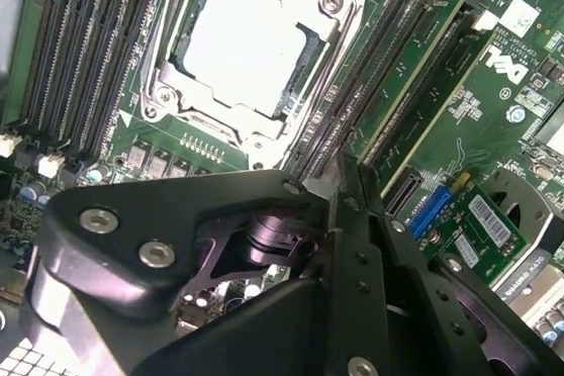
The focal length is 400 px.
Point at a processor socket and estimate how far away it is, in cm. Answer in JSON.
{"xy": [257, 40], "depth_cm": 16.6}
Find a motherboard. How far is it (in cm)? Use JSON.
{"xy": [481, 81], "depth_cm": 17.9}
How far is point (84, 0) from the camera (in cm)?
16.5
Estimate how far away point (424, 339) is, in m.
0.087
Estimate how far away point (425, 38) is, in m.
0.160
